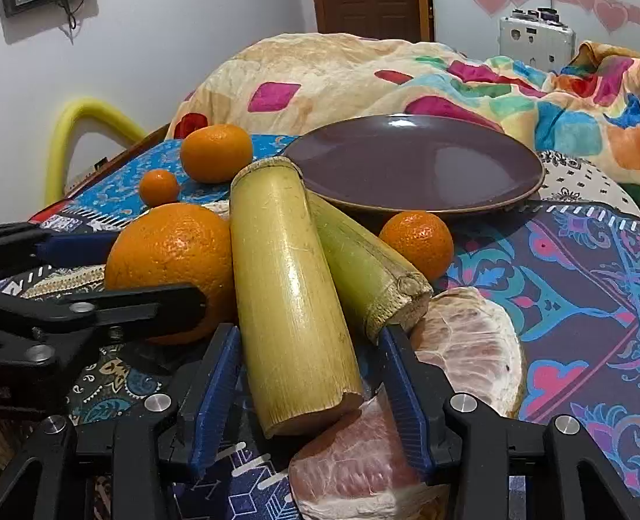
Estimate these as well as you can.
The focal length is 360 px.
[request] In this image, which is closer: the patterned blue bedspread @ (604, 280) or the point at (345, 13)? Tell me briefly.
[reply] That would be the patterned blue bedspread @ (604, 280).
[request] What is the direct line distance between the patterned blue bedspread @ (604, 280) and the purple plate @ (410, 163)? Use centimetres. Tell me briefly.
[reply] The distance is about 16.7 cm.
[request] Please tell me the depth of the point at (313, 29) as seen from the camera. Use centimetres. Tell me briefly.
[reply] Somewhere near 245.3 cm.
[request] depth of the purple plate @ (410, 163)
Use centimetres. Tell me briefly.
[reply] Somewhere near 26.7 cm.
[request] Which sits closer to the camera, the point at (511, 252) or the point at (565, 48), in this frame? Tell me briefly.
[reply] The point at (511, 252) is closer.
